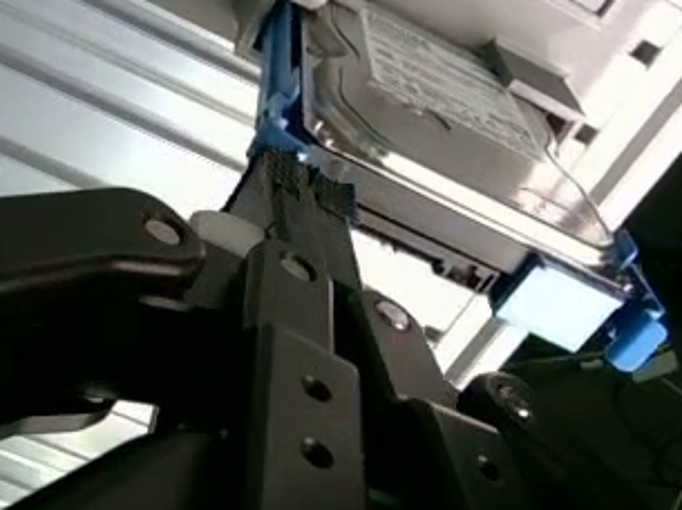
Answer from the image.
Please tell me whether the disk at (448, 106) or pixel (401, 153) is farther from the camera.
disk at (448, 106)

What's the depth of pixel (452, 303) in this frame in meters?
0.43

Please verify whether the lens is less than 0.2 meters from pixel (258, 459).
yep

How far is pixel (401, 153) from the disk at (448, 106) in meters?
0.06

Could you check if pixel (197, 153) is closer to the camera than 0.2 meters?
nope

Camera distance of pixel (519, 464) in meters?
0.11

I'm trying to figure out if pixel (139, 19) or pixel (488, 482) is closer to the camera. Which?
pixel (488, 482)

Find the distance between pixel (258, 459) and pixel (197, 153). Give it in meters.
0.32

